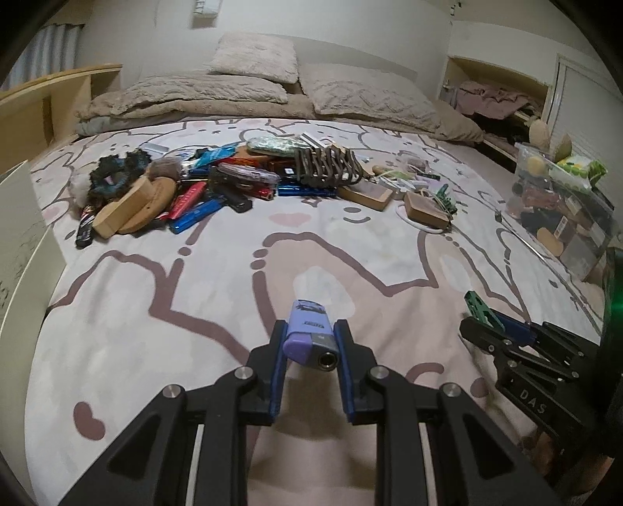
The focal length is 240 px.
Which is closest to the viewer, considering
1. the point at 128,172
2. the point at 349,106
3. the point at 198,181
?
the point at 128,172

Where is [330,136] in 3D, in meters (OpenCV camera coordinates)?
(0.061, -0.364, 0.595)

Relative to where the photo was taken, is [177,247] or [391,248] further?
[391,248]

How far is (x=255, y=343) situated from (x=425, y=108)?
123.8 cm

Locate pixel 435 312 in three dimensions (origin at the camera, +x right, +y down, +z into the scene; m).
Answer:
(0.112, 0.040, 0.188)

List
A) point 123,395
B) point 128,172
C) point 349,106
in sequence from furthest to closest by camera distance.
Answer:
point 349,106, point 128,172, point 123,395

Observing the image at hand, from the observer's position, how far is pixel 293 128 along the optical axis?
0.602 m

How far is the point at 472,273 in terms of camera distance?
0.241 m

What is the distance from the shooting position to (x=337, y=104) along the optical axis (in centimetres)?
76.5

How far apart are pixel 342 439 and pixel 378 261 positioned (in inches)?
6.63

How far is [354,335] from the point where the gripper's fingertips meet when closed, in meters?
0.049

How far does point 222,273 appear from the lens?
0.195 metres

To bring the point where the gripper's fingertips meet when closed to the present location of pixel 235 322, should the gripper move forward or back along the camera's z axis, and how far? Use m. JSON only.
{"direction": "forward", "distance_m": 0.030}

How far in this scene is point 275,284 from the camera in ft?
0.634

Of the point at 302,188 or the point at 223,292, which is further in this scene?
the point at 302,188

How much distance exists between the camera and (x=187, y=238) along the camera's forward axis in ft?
0.737

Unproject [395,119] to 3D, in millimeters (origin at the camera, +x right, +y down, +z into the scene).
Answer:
(375, -639, 843)

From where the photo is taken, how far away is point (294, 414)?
0.119 meters

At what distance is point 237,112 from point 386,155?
525 millimetres

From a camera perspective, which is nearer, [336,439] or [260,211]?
[336,439]

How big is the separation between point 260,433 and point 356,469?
59 mm

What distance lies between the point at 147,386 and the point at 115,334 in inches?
2.05

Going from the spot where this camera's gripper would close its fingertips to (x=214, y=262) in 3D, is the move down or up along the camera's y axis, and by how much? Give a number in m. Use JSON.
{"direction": "up", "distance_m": 0.038}

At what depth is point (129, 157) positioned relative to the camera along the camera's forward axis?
0.207m

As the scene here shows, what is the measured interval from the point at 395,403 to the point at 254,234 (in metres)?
0.212

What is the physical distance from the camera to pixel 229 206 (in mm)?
278

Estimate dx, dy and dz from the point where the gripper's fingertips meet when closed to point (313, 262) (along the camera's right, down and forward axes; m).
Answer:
(0.005, -0.039, 0.089)
